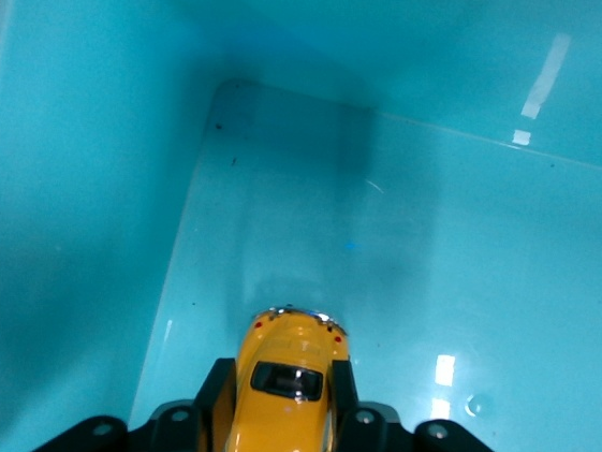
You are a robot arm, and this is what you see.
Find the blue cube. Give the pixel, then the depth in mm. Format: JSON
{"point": null, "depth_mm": null}
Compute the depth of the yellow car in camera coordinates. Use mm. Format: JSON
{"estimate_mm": 144}
